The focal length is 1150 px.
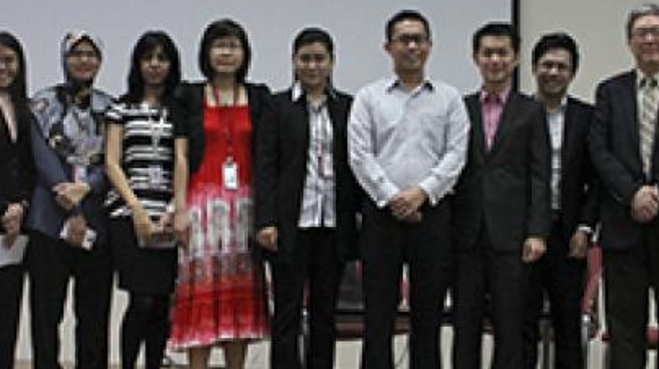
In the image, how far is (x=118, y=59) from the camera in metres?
6.35

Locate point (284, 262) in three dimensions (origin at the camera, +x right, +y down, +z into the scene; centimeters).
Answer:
(-14, 24, 354)

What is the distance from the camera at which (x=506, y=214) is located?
3.55 metres

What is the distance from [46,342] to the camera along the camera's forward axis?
378 centimetres

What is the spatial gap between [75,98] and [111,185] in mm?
348

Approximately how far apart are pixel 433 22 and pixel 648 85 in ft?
8.85

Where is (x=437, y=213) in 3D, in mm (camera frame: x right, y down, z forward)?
(330, 87, 3511)

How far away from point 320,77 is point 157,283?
0.83 m

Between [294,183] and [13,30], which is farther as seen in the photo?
[13,30]

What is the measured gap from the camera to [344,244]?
11.9ft

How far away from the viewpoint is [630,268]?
11.6ft

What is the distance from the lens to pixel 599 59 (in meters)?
6.23

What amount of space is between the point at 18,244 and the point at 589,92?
138 inches

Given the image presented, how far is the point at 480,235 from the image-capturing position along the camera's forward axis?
11.7 ft

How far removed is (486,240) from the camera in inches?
140

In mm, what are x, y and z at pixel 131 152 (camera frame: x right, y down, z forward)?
(-632, -101, 3649)

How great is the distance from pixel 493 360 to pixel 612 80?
0.96 metres

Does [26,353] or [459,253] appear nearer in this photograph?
[459,253]

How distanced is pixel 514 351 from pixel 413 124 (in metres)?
0.77

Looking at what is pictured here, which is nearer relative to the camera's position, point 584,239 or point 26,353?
point 584,239

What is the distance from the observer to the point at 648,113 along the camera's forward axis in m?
3.56
